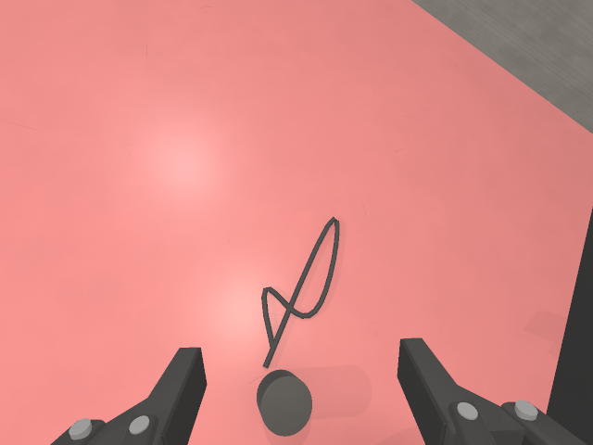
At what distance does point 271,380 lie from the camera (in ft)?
0.716

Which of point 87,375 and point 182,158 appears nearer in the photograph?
point 87,375

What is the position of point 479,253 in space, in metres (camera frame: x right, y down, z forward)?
(0.203, 0.034, 0.327)

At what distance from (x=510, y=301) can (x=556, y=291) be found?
6.8 cm

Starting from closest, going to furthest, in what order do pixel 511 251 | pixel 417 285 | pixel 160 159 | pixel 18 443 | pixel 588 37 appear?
pixel 18 443 → pixel 160 159 → pixel 417 285 → pixel 511 251 → pixel 588 37

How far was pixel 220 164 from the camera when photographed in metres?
0.289

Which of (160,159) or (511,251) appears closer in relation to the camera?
(160,159)

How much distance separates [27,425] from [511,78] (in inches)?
25.83

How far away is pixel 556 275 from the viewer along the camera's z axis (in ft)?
1.124

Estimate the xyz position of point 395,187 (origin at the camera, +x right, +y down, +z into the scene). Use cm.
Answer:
(11.0, -3.9, 32.8)

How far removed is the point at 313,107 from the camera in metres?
0.336

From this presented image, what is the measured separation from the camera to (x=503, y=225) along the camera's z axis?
34.7 centimetres

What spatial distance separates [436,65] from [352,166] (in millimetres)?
220

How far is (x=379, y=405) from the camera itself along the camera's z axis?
0.255 metres

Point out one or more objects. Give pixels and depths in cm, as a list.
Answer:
- cap (283,402): 21.1 cm

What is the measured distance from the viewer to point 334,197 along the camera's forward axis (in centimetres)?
30.7

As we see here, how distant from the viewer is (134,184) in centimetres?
26.4

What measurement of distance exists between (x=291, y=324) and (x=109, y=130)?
244 millimetres
